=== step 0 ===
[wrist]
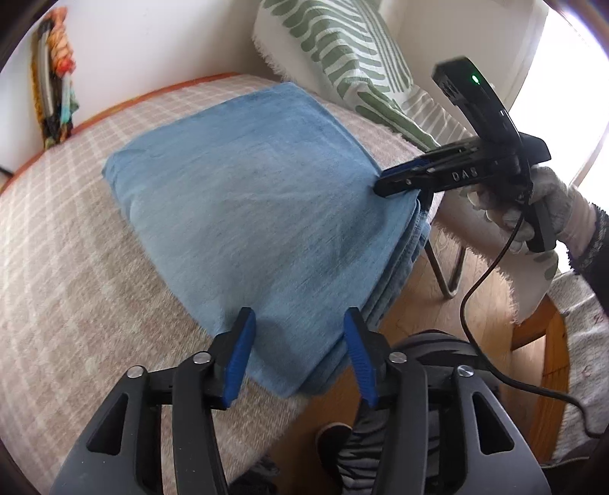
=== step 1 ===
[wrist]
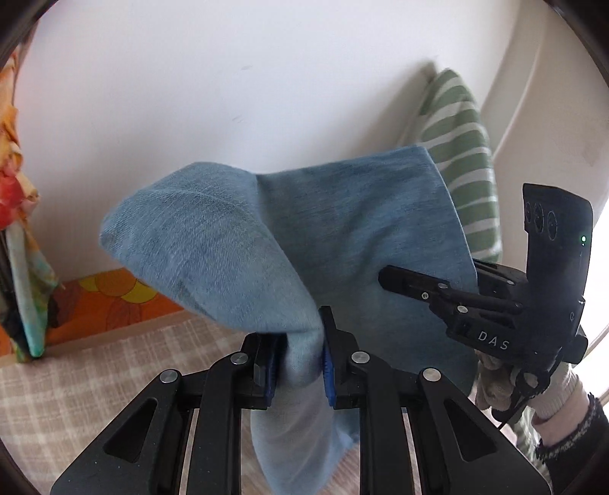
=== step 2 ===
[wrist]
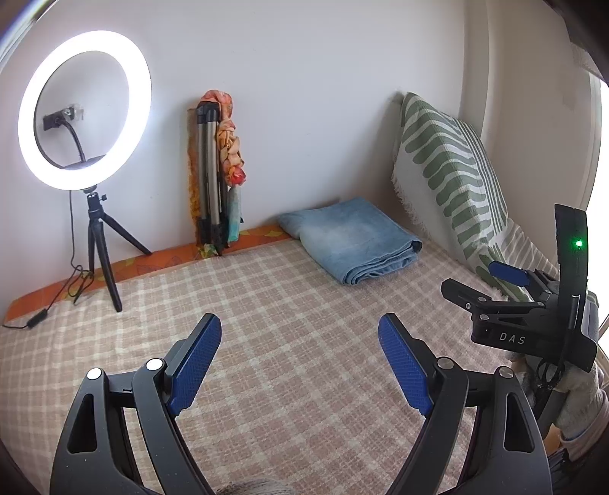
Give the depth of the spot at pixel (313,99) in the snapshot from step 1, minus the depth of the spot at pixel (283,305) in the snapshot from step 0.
3.2 inches

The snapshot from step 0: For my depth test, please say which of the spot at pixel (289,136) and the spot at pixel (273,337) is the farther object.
the spot at pixel (289,136)

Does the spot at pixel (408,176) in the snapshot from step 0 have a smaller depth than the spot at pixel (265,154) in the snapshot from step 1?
yes

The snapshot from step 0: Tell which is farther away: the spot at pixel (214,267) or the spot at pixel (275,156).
the spot at pixel (275,156)

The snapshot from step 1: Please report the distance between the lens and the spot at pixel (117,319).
6.7 inches

